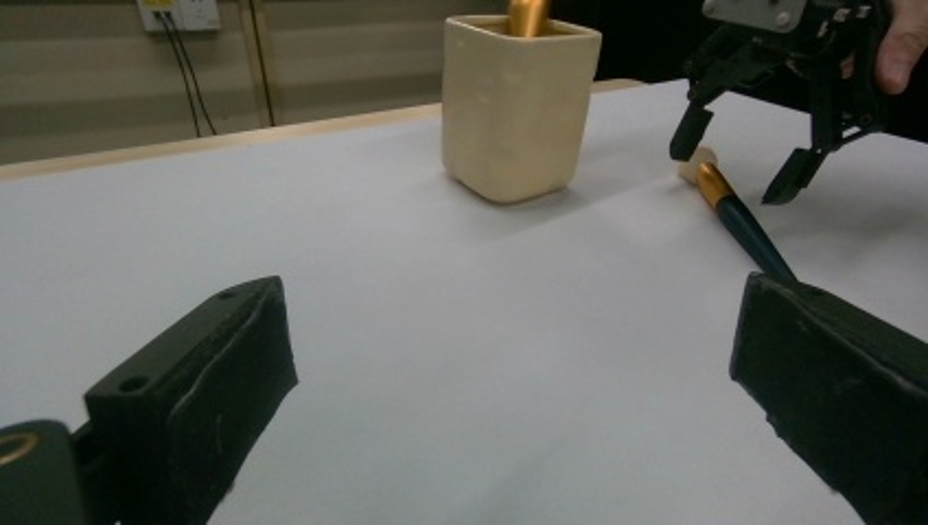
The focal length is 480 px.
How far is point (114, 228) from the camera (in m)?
0.281
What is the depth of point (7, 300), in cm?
22.6
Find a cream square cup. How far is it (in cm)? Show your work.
Location: (517, 82)
Opposite edges: (516, 201), (522, 39)
Span in pixels = sqrt((522 - 516)^2 + (201 - 39)^2) = 162 px
Actual span: about 10.1 cm
Distance from the camera = focal length * actual span / span in pixels = 480 * 10.1 / 162 = 29.9 cm
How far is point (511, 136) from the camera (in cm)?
29.7
